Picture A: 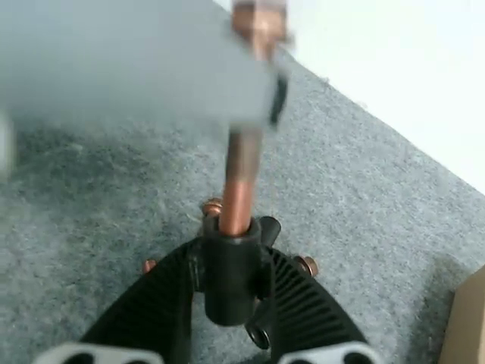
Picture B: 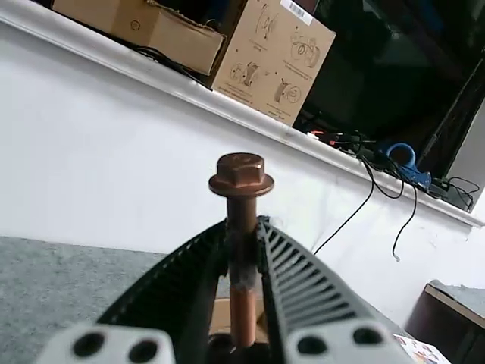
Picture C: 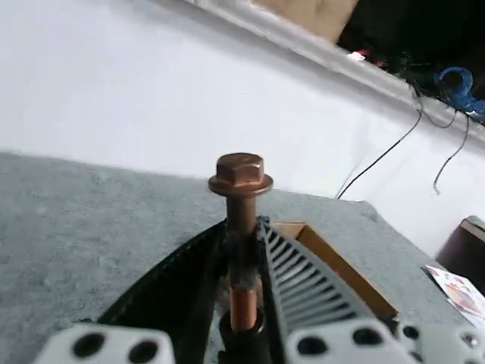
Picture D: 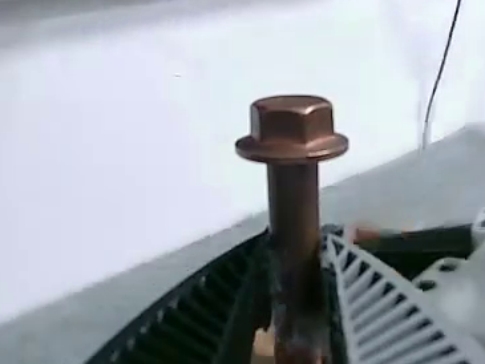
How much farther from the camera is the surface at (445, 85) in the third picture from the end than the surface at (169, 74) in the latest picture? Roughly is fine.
18in

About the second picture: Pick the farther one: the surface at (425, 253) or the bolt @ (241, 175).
the surface at (425, 253)

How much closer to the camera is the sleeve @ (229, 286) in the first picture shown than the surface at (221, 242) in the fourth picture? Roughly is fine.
18in

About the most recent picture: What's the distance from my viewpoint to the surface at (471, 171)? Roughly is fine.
about 24in

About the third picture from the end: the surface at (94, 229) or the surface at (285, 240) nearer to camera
the surface at (285, 240)

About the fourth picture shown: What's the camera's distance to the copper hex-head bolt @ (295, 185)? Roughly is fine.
about 4in

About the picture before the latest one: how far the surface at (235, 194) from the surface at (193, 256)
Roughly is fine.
about 1in

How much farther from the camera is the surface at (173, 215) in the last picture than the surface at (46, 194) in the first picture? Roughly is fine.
13in

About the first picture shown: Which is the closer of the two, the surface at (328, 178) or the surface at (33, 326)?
the surface at (33, 326)

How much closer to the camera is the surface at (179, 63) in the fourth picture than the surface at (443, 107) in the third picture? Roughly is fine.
8in

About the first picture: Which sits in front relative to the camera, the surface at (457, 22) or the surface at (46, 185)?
the surface at (46, 185)

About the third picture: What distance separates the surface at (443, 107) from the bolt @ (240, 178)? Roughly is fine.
about 30in

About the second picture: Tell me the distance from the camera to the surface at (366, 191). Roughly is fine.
about 31in

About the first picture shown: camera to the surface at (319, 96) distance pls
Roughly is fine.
about 18in

